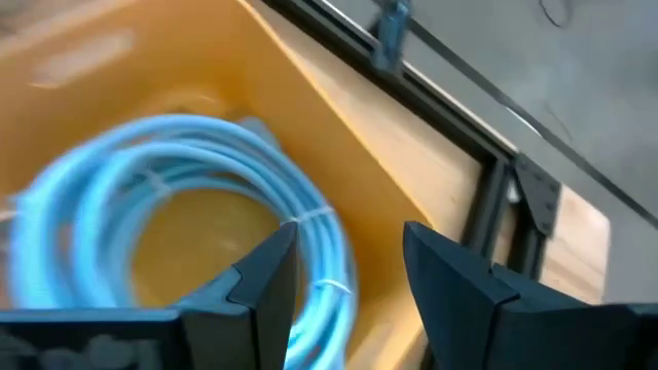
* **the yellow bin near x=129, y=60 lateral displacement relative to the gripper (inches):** 4.3 left
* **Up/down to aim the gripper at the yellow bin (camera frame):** up
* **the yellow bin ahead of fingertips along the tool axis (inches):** 3.1
